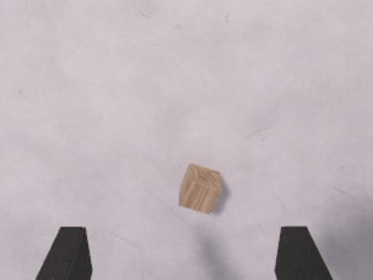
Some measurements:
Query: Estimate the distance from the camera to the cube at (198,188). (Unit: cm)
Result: I'd say 25.6 cm.
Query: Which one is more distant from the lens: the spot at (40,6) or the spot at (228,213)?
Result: The spot at (228,213) is the farther one.
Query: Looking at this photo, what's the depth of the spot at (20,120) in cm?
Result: The camera is 26.1 cm from the spot at (20,120).
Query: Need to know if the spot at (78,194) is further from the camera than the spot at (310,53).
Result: yes
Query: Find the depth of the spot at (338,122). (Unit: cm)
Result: 25.5 cm, roughly.
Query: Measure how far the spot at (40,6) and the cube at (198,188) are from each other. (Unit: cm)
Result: The distance is about 15.4 cm.
